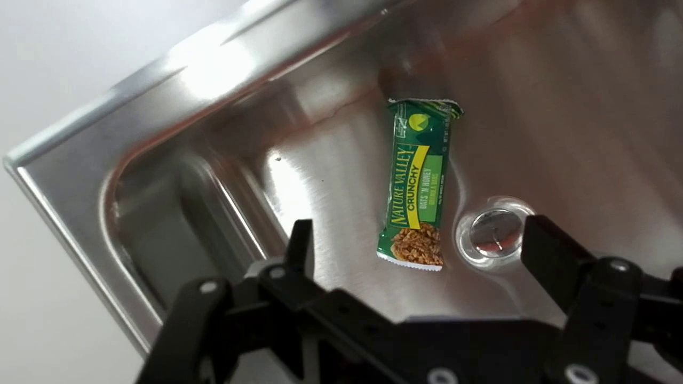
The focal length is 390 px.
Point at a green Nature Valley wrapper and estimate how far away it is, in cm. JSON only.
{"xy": [408, 246], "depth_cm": 31.5}
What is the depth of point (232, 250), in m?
0.31
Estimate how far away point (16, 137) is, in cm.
33.3
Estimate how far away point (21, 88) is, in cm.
32.1
